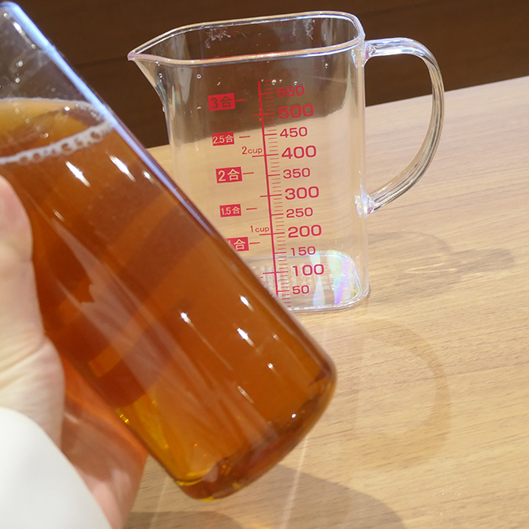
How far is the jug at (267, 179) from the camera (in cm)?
49.4
